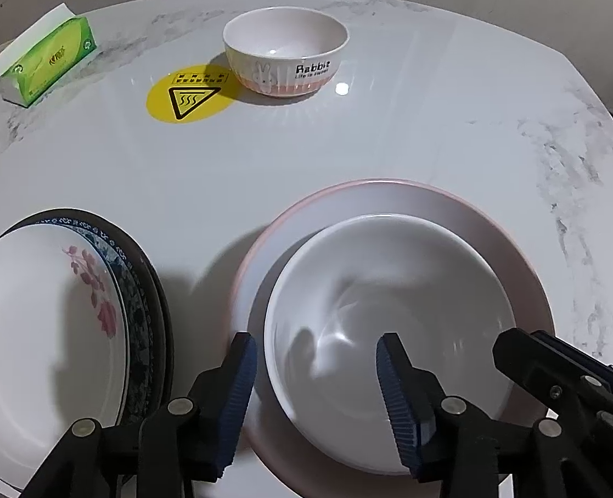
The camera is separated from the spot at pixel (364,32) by 15 in.
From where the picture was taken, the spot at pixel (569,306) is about 9 in away.
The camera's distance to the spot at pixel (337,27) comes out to 11 in.
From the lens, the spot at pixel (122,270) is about 7 in away.
